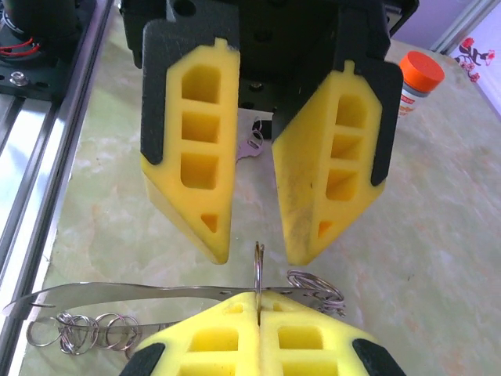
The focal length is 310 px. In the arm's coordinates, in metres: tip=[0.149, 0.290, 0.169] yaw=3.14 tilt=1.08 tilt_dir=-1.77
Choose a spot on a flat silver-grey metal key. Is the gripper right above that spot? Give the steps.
Flat silver-grey metal key: pixel (117, 294)
Where the gripper would land: (183, 362)
Error right in the image ≈ -0.053 m
Error up in the image ≈ 0.044 m
Image right, in the arm's axes = (cos(yaw), sin(yaw)) = (cos(3.14), sin(3.14)) = (-1.000, 0.002)
Image up, in the arm's axes = (-sin(yaw), cos(yaw)) = (-0.002, -1.000)
Move = error right * image right + error up * image up = -0.053 * (-1.000, 0.002) + 0.044 * (-0.002, -1.000) = (0.053, -0.044) m
Target = tip + move = (0.149, 0.290) + (0.053, -0.044) = (0.202, 0.246) m
Length of the move = sqrt(0.053^2 + (-0.044)^2) = 0.069 m
Lined up (within 0.02 m)? 0.069 >= 0.02, so no
